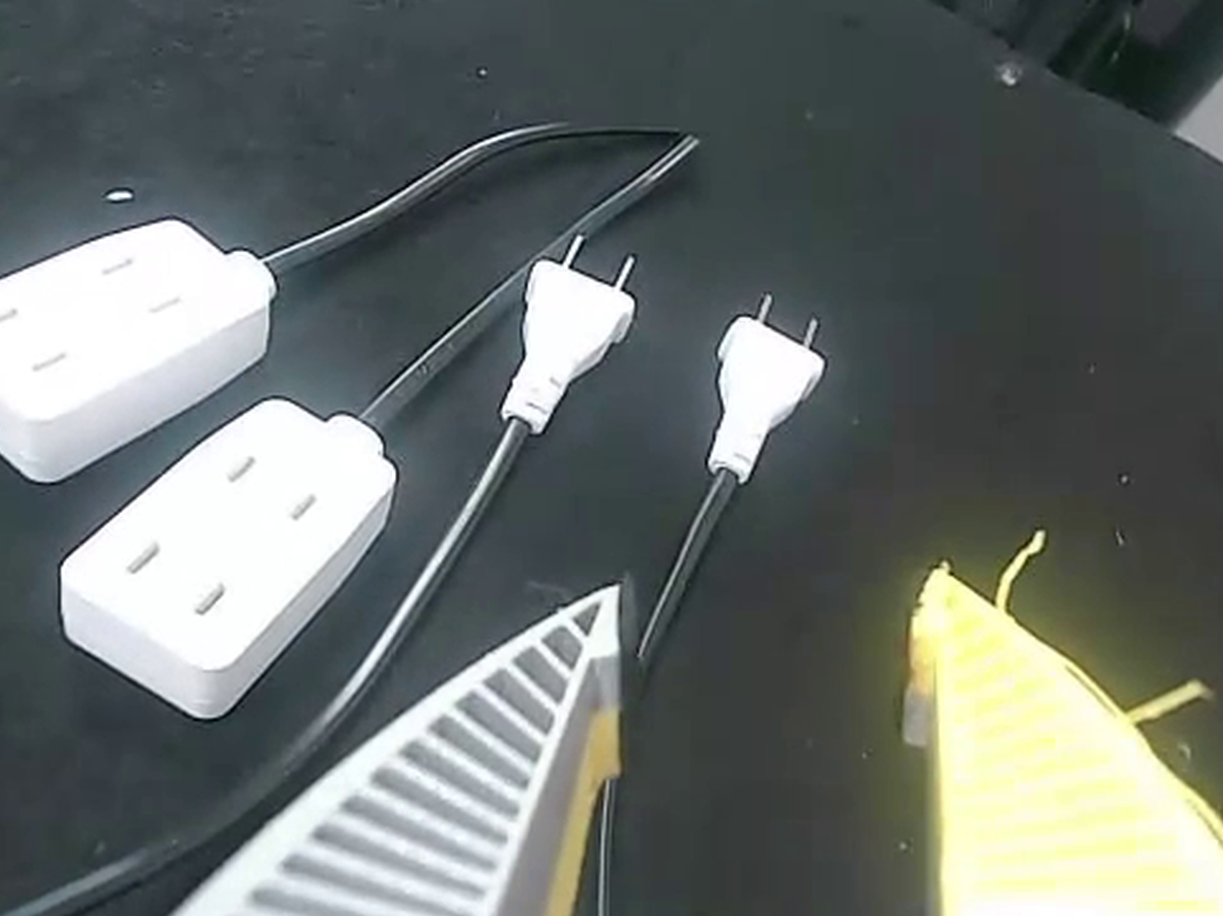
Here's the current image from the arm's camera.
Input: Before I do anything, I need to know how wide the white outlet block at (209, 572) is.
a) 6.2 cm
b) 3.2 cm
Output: b
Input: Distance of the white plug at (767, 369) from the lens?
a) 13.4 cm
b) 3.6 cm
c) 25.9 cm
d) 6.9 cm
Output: c
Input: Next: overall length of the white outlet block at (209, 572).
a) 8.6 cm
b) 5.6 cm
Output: b
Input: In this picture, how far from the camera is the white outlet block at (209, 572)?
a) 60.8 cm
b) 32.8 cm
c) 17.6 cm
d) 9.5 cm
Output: c
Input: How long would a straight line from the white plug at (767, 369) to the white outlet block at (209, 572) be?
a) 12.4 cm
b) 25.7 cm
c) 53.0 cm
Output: a
